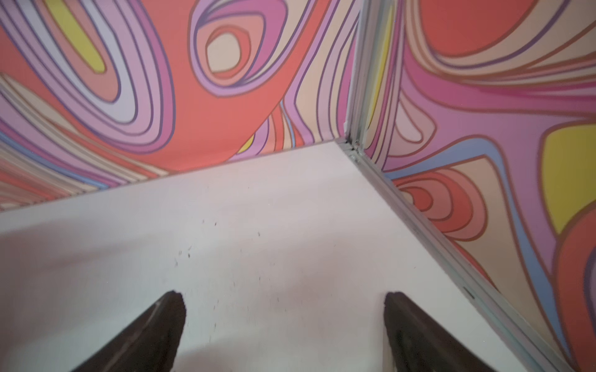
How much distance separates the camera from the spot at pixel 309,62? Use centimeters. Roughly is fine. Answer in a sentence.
It's 40 cm away.
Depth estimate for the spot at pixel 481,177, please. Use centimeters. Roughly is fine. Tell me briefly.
Estimated at 25 cm.
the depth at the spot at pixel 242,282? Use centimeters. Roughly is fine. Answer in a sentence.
It's 25 cm away.
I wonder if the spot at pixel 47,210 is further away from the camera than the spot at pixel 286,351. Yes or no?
yes
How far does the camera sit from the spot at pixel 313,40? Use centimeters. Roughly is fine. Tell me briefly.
About 38 cm.
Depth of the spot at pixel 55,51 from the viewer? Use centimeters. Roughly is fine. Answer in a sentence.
I'd estimate 30 cm.
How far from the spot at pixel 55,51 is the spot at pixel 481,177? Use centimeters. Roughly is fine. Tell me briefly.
Best guess: 60 cm.
